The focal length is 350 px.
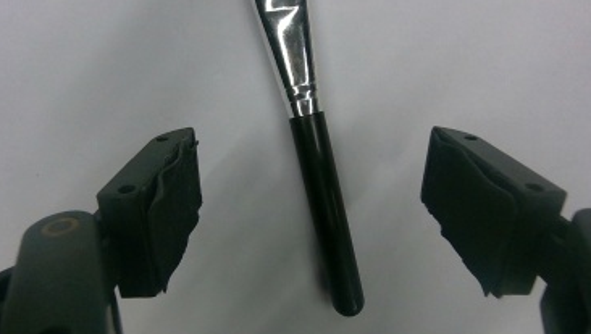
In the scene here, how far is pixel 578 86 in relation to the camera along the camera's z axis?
13.1 centimetres

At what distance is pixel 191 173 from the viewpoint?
0.315ft

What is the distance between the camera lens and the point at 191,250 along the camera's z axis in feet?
0.44

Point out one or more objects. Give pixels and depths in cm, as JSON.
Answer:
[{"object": "brush", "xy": [320, 171], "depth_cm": 12.1}]

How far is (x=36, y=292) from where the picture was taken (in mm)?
51

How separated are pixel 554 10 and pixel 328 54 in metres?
0.08

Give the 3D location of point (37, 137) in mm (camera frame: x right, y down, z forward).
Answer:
(-92, -10, 122)

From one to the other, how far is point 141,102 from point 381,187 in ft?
0.30

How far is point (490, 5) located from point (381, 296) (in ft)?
0.38

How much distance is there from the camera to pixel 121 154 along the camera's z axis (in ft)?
0.41

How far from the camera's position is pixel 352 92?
0.13 m

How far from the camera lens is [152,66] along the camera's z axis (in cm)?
12.0

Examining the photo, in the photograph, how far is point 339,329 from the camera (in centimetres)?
14.3

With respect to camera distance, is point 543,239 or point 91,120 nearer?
point 543,239

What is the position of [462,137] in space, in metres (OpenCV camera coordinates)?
(0.045, -0.008, 0.095)

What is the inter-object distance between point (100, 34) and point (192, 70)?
0.03m

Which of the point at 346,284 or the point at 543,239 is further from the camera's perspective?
the point at 346,284

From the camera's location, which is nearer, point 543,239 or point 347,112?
point 543,239
